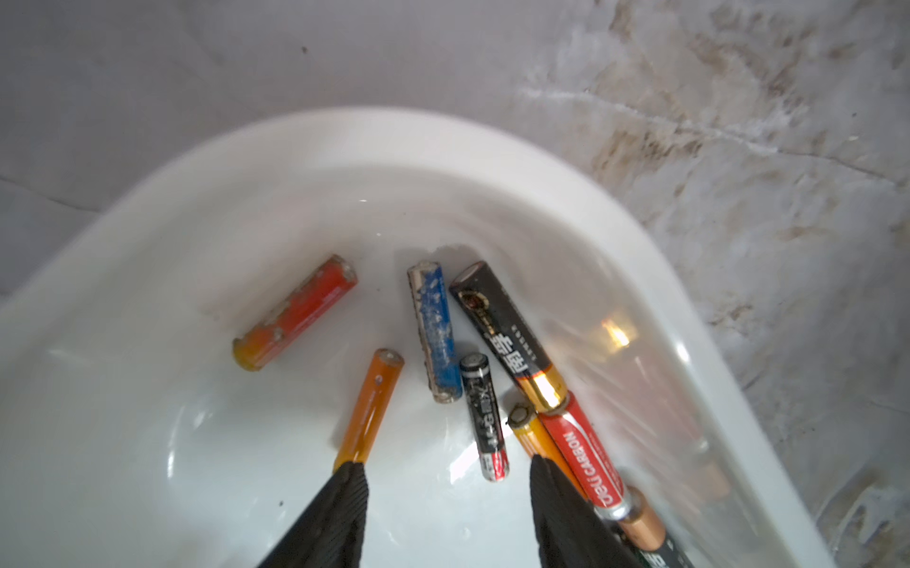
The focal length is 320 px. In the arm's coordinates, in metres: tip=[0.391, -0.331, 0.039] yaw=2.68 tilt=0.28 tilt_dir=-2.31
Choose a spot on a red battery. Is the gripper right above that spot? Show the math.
Red battery: pixel (567, 424)
Spot straight below the gripper: (445, 429)
Gap right in the image ~ 0.040 m
Gap up in the image ~ 0.008 m
Image right, in the arm's axes = (cos(yaw), sin(yaw)) = (cos(2.68), sin(2.68)) = (-0.895, 0.445)
Image up, in the arm's axes = (-sin(yaw), cos(yaw)) = (-0.445, -0.895)
Move = gap right * image right + gap up * image up = 0.040 * (-0.895, 0.445) + 0.008 * (-0.445, -0.895) = (-0.039, 0.011) m
New position = tip + move = (0.391, -0.331) + (-0.039, 0.011) = (0.352, -0.320) m
Distance to move = sqrt((-0.039)**2 + 0.011**2) = 0.041 m
Lined up (within 0.02 m)? 0.041 >= 0.02, so no
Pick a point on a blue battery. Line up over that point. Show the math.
Blue battery: pixel (424, 275)
Spot straight below the gripper: (445, 429)
Gap right in the image ~ -0.007 m
Gap up in the image ~ 0.055 m
Image right, in the arm's axes = (cos(yaw), sin(yaw)) = (cos(2.68), sin(2.68)) = (-0.895, 0.445)
Image up, in the arm's axes = (-sin(yaw), cos(yaw)) = (-0.445, -0.895)
Move = gap right * image right + gap up * image up = -0.007 * (-0.895, 0.445) + 0.055 * (-0.445, -0.895) = (-0.018, -0.052) m
New position = tip + move = (0.391, -0.331) + (-0.018, -0.052) = (0.373, -0.383) m
Distance to move = sqrt((-0.018)**2 + (-0.052)**2) = 0.055 m
Lined up before moving (within 0.02 m)? 0.055 >= 0.02, so no
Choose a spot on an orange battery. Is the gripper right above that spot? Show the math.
Orange battery: pixel (327, 285)
Spot straight below the gripper: (445, 429)
Gap right in the image ~ -0.036 m
Gap up in the image ~ 0.052 m
Image right, in the arm's axes = (cos(yaw), sin(yaw)) = (cos(2.68), sin(2.68)) = (-0.895, 0.445)
Image up, in the arm's axes = (-sin(yaw), cos(yaw)) = (-0.445, -0.895)
Move = gap right * image right + gap up * image up = -0.036 * (-0.895, 0.445) + 0.052 * (-0.445, -0.895) = (0.009, -0.063) m
New position = tip + move = (0.391, -0.331) + (0.009, -0.063) = (0.400, -0.394) m
Distance to move = sqrt(0.009**2 + (-0.063)**2) = 0.064 m
Lined up (within 0.02 m)? 0.064 >= 0.02, so no
